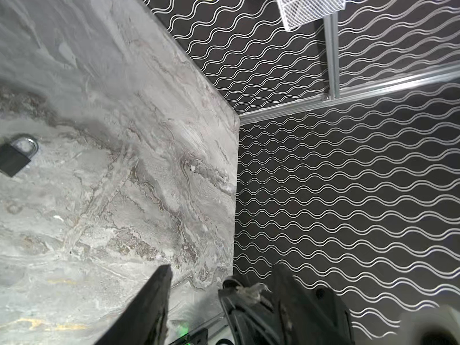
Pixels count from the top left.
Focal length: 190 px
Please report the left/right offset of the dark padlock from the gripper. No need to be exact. Left: 27 centimetres.
